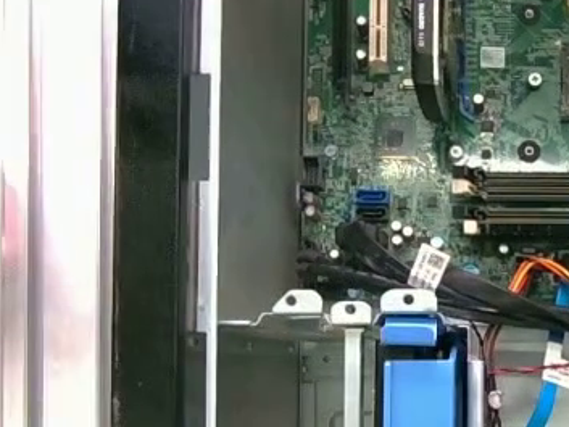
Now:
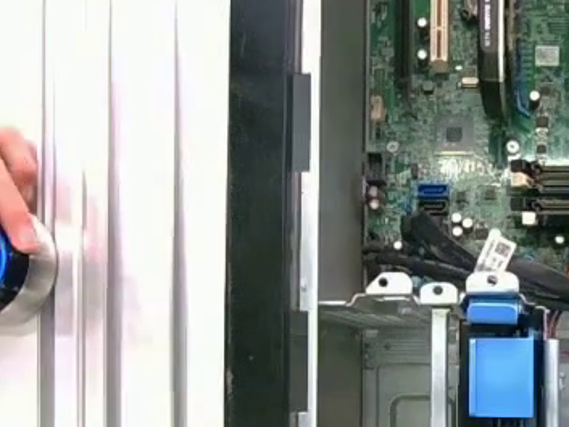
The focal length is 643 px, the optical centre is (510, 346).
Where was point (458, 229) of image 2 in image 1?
[398, 238]
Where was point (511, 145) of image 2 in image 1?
[455, 150]
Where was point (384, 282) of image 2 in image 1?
[292, 301]
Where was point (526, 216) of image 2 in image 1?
[468, 225]
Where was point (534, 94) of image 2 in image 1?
[478, 97]
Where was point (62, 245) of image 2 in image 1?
out of view
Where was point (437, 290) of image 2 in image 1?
[350, 309]
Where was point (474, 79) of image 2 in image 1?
[411, 81]
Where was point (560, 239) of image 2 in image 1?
[504, 248]
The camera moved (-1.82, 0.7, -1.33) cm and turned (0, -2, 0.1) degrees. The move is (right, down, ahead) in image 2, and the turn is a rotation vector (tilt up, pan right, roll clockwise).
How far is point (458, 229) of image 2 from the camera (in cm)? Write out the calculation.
Same point in image 1: (398, 238)
Lens distortion: small
Corrected for the turn = (398, 238) rotated by (0, 2, -0.1) degrees = (421, 239)
Parallax in x = 421 - 458 = -37 px
Pixels from centre = 421 - 510 = -89 px
Depth = (focal length * move right - pixels from centre * move ahead) / parallax = (643 * (-1.82) - (-89) * (-1.33)) / (-37) = (-1170.26 - 118.37) / (-37) = -1288.63 / (-37) = 34.8 cm
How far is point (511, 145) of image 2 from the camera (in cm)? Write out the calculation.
Same point in image 1: (455, 150)
Lens distortion: small
Corrected for the turn = (455, 150) rotated by (0, 2, -0.1) degrees = (477, 151)
Parallax in x = 477 - 511 = -34 px
Pixels from centre = 477 - 510 = -33 px
Depth = (focal length * move right - pixels from centre * move ahead) / parallax = (643 * (-1.82) - (-33) * (-1.33)) / (-34) = (-1170.26 - 43.89) / (-34) = -1214.15 / (-34) = 35.7 cm
